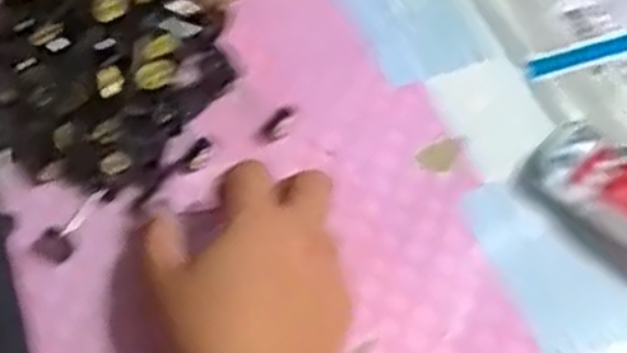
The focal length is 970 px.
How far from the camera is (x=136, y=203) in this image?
1.755ft

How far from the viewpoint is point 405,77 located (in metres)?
0.606

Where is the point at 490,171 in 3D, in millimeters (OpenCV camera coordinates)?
(101, -3, 575)

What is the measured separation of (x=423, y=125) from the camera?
0.590 metres

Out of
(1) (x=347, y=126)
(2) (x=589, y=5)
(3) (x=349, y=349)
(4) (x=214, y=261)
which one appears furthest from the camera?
(2) (x=589, y=5)

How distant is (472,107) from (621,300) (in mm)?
142

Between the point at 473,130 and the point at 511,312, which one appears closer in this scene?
the point at 511,312

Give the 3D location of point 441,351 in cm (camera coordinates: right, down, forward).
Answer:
(6.6, 9.1, 51.3)

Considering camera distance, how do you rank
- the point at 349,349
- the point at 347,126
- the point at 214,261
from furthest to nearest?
the point at 347,126, the point at 349,349, the point at 214,261

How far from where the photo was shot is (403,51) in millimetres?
616

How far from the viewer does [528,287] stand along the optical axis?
540 mm

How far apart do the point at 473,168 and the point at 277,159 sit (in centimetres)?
11.4

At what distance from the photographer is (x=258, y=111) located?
576mm

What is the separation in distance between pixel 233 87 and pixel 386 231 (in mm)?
127

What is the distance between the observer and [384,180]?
566 mm

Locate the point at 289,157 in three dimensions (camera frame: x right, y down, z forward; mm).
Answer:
(-14, -11, 567)

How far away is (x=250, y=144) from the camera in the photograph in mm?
566

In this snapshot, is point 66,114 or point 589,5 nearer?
point 66,114

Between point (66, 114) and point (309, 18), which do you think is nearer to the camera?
point (66, 114)

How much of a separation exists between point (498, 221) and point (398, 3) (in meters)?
0.165

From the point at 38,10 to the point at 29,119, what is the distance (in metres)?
0.065

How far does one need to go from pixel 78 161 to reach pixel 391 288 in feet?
0.626

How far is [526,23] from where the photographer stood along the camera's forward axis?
0.645 metres
